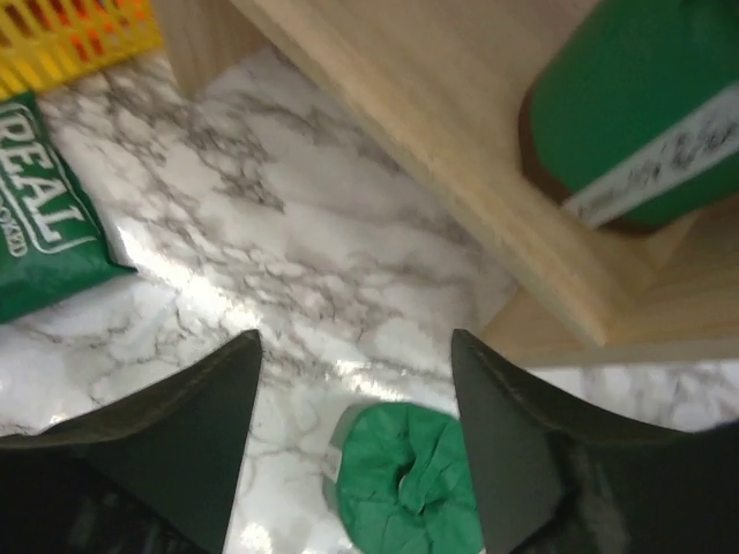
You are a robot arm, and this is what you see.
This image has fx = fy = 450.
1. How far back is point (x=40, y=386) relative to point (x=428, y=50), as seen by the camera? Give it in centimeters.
Point (x=40, y=386) is 11.3 cm farther back.
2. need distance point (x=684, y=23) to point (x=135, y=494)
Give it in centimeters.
21.7 cm or so.
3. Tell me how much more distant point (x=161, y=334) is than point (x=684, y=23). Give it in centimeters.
About 23.4 cm.
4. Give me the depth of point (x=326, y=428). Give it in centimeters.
Approximately 40.8 cm.
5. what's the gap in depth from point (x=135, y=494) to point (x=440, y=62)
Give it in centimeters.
It's 18.9 cm deeper.
